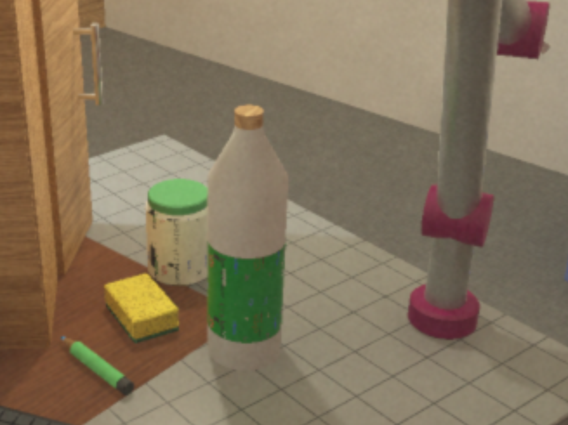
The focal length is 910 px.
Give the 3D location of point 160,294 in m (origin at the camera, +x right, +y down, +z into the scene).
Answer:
(-0.156, 0.104, 1.157)

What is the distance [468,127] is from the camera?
0.99m

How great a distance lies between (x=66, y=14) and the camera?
1.17 meters

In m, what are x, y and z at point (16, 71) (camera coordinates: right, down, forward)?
(-0.278, -0.148, 0.928)

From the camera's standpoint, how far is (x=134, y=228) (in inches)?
53.98

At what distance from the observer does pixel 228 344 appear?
107.1 centimetres

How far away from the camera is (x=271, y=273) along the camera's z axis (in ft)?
3.39

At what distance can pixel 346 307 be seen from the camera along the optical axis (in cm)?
121.2

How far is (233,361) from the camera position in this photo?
1081 mm

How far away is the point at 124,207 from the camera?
1.43 m

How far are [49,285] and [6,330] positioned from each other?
0.08 metres

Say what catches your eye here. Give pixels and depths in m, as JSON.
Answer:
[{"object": "bottle", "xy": [245, 247], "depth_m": 1.005}, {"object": "sponge", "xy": [141, 307], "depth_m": 1.127}, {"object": "marker", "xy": [99, 366], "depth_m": 1.049}]
